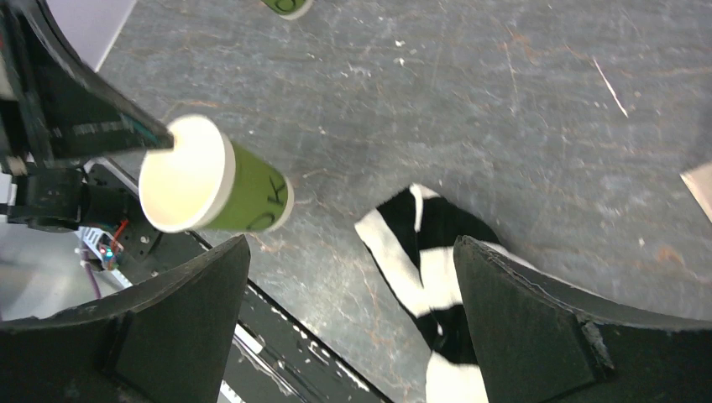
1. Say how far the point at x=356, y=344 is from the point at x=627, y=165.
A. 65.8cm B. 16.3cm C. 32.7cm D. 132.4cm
C
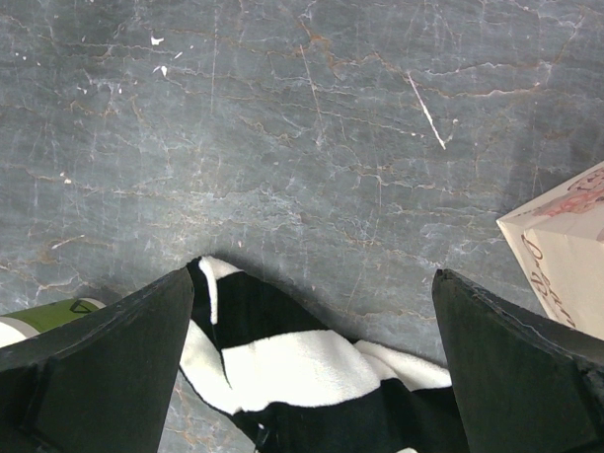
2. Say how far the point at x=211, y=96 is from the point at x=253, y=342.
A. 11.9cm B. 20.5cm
B
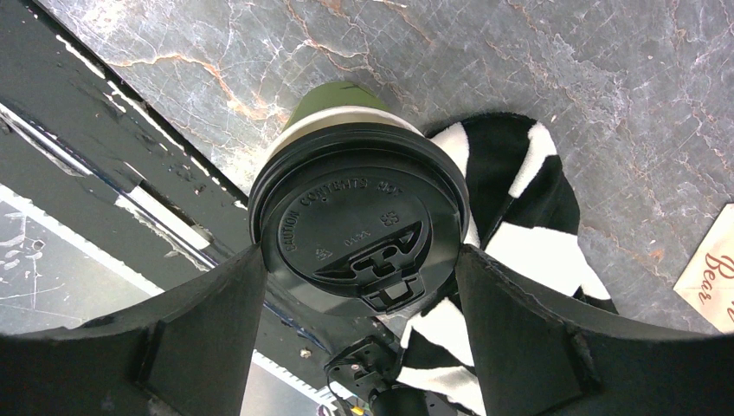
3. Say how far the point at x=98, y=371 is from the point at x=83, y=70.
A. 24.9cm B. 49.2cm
A
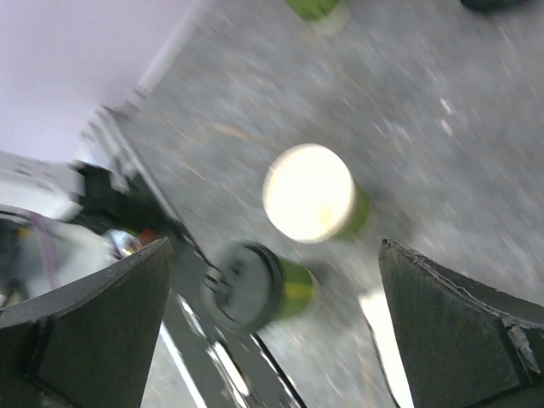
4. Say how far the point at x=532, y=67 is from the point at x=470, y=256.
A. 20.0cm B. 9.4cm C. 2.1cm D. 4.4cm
A
